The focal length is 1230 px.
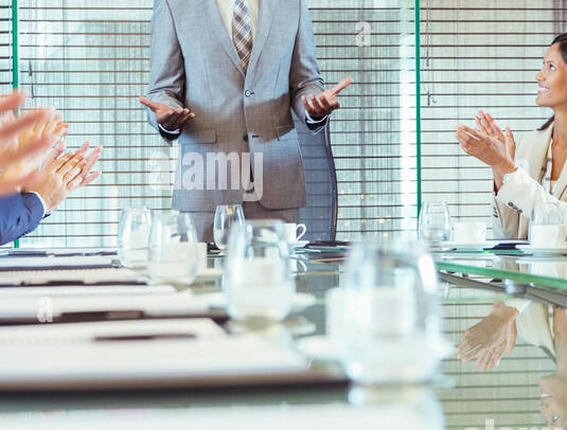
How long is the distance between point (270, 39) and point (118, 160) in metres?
0.82

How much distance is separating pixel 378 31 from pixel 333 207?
78 cm

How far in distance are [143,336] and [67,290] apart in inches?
24.7

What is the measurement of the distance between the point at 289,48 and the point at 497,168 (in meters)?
0.95

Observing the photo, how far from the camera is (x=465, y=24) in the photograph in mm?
5038

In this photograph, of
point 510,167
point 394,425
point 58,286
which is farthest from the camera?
point 510,167

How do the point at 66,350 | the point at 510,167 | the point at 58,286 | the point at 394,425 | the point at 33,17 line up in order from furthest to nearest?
1. the point at 33,17
2. the point at 510,167
3. the point at 58,286
4. the point at 66,350
5. the point at 394,425

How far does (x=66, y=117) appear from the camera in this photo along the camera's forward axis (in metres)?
4.67

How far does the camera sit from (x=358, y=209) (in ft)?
16.1

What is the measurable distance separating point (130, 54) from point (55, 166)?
5.12ft

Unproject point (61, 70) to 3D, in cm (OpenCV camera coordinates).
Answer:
(-83, -55, 459)

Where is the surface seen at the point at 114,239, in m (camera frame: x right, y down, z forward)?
(-0.67, 0.10, 4.88)

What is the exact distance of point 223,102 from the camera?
13.9ft

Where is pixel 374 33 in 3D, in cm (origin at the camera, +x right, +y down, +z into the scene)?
(36, -72, 487)

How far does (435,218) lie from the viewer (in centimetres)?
314

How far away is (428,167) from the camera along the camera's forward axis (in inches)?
198

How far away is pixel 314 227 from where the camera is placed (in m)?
4.74

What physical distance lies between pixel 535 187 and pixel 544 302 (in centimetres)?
169

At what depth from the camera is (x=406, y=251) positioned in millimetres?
1063

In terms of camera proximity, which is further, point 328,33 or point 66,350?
point 328,33

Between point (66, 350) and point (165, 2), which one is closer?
point (66, 350)

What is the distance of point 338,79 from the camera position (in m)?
4.84

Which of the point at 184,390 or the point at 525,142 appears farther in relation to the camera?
the point at 525,142
